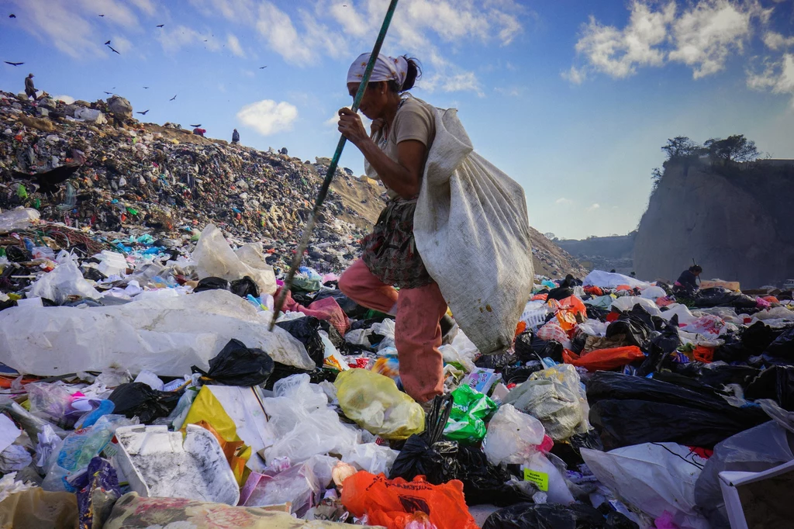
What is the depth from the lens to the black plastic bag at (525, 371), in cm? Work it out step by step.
Edge pixels: (501, 376), (543, 368)
Physical size across the view ≈ 28.1 cm
Apparent size = sqrt((543 - 501)^2 + (376 - 368)^2) = 43 px
Focal length ≈ 430 px
Distance from the camera = focal length * physical size / apparent size = 430 * 28.1 / 43 = 281.0 cm
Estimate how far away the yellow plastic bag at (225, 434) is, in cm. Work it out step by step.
Edge pixels: (188, 412), (250, 470)
Physical size across the view ≈ 31.4 cm
Apparent size = sqrt((250 - 188)^2 + (470 - 412)^2) = 85 px
Distance from the camera = focal length * physical size / apparent size = 430 * 31.4 / 85 = 158.8 cm
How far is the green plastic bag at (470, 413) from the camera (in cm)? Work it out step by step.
Edge pixels: (468, 385), (457, 440)
Physical size across the view ≈ 25.7 cm
Apparent size = sqrt((468 - 457)^2 + (440 - 385)^2) = 56 px
Distance from the camera = focal length * physical size / apparent size = 430 * 25.7 / 56 = 197.3 cm
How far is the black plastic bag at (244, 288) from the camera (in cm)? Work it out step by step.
Edge pixels: (229, 286), (258, 286)
Physical size across the view ≈ 24.1 cm
Apparent size = 258 - 229 = 29 px
Distance from the camera = focal length * physical size / apparent size = 430 * 24.1 / 29 = 357.3 cm
